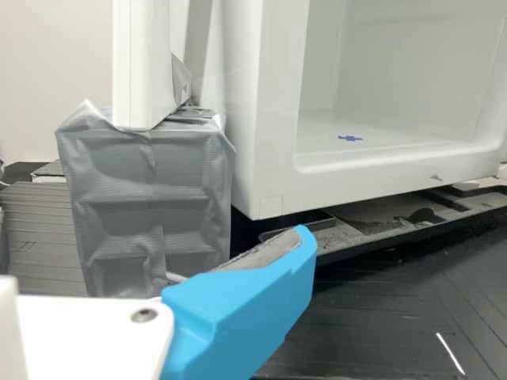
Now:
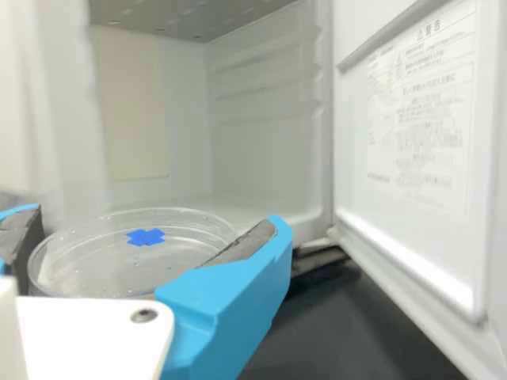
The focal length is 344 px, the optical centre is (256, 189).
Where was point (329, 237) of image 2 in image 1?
[497, 178]
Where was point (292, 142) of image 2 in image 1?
[475, 50]
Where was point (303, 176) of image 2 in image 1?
[482, 97]
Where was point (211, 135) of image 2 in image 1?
[344, 40]
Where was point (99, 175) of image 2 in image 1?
[300, 58]
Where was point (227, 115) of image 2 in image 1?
[374, 14]
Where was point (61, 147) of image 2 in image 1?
[269, 13]
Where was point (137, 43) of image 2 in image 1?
out of view
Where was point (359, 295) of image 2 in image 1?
out of view
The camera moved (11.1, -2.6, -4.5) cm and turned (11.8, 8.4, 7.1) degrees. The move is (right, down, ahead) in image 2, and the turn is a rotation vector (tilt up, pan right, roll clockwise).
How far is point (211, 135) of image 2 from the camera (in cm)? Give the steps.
Same point in image 1: (344, 40)
Lens distortion: small
Corrected for the turn = (344, 40) rotated by (-11.8, -8.4, -7.1) degrees = (275, 115)
Shift in x = 275 − 211 = 64 px
Pixels from centre = 275 − 256 = 19 px
Depth = (focal length × move right − pixels from centre × move ahead) / shift = (344 × 11.1 − 19 × (-4.5)) / 64 = (3818.4 − (-85.5)) / 64 = 3903.9 / 64 = 61.0 cm
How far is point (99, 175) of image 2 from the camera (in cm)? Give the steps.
Same point in image 1: (300, 58)
Lens distortion: small
Corrected for the turn = (300, 58) rotated by (-11.8, -8.4, -7.1) degrees = (237, 134)
Shift in x = 237 − 99 = 138 px
Pixels from centre = 237 − 256 = -19 px
Depth = (focal length × move right − pixels from centre × move ahead) / shift = (344 × 11.1 − (-19) × (-4.5)) / 138 = (3818.4 − 85.5) / 138 = 3732.9 / 138 = 27.1 cm
